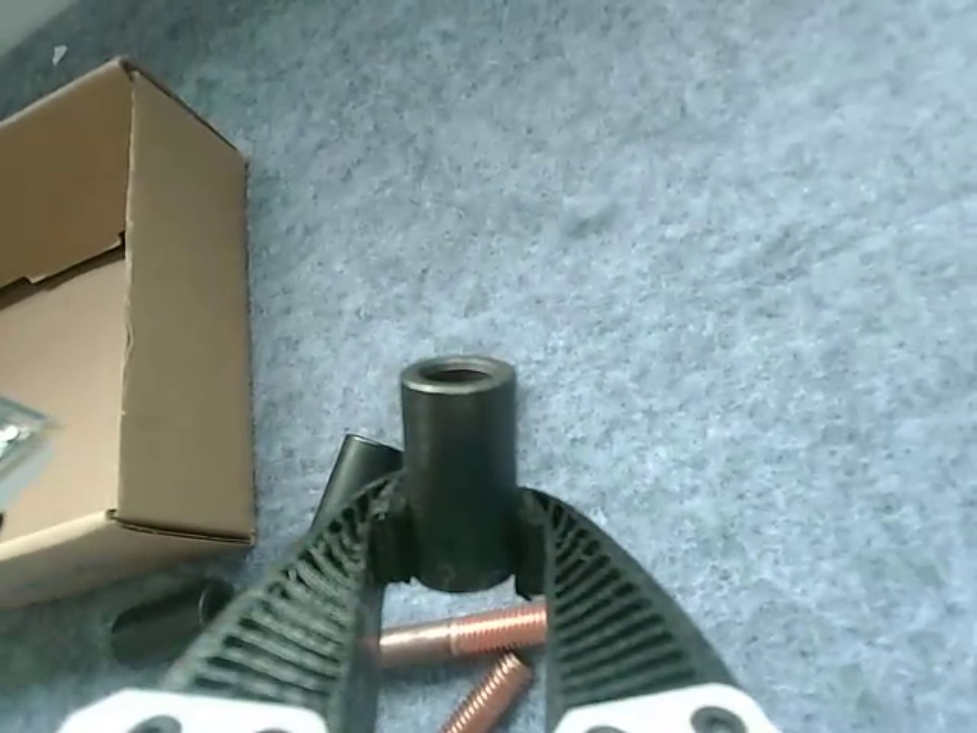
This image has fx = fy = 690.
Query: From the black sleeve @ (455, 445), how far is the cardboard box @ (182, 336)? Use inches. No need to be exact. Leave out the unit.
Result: 5
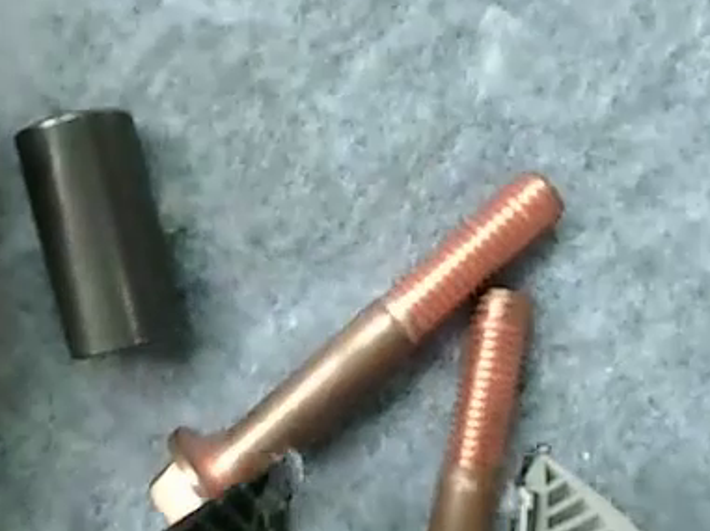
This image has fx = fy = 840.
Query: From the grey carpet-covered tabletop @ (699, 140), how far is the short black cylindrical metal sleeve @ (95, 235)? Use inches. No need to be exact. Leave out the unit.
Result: 4
